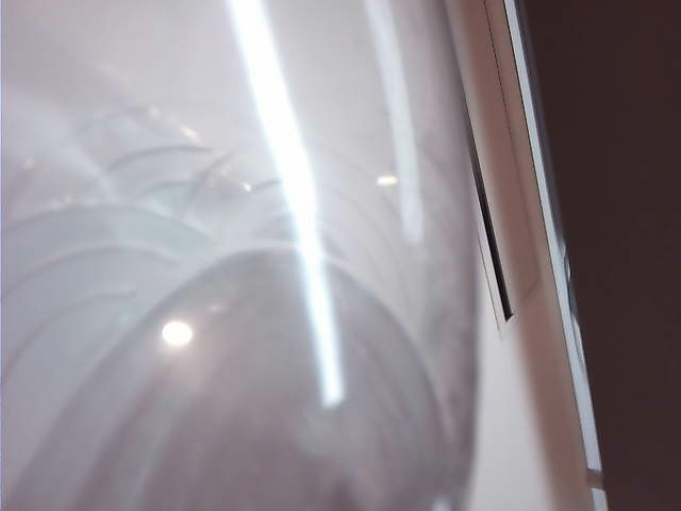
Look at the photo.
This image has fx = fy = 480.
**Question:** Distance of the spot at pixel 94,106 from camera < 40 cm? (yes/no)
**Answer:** Yes.

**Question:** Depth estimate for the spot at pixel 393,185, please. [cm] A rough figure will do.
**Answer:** Maybe 34 cm.

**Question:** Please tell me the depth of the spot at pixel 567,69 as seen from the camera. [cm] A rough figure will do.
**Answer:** That's 48 cm.

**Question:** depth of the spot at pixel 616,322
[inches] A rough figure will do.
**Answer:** Somewhere near 21 in.

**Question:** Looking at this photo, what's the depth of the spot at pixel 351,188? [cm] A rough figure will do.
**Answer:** Approximately 31 cm.

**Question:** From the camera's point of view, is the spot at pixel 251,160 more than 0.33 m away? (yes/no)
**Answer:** No.

